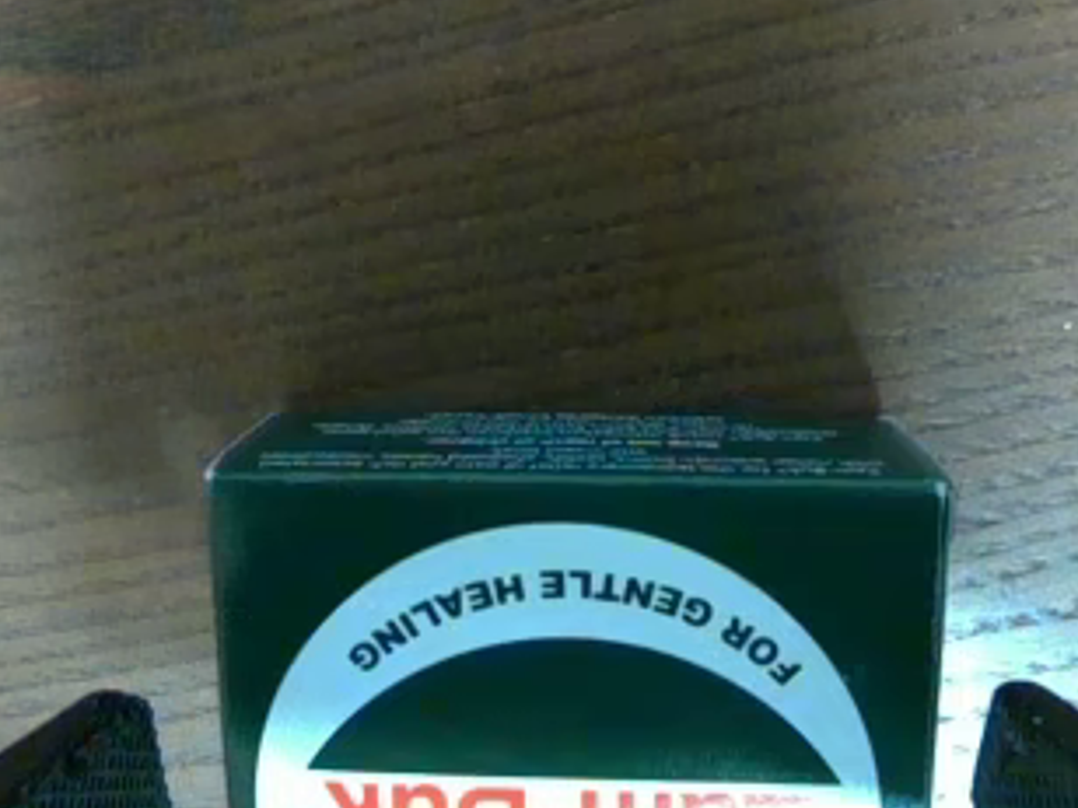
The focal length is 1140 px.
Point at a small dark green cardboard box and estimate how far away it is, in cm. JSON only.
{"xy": [582, 620], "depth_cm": 9.4}
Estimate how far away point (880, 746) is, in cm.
9.4
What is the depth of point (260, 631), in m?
0.095
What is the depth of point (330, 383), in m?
0.120
